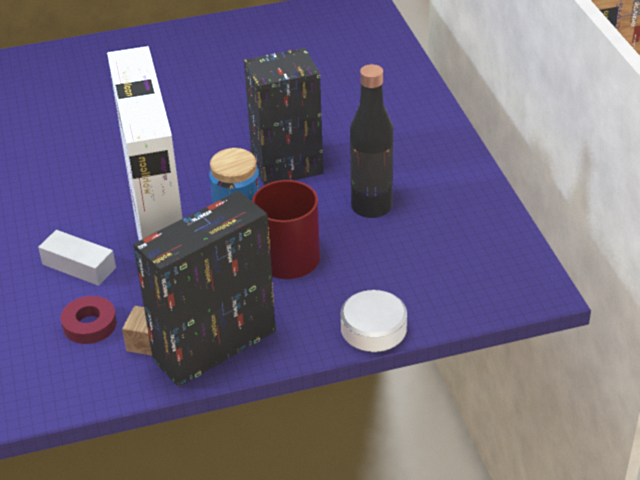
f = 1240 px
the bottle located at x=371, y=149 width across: 0.2 feet
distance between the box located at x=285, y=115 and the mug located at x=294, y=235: 0.7 feet
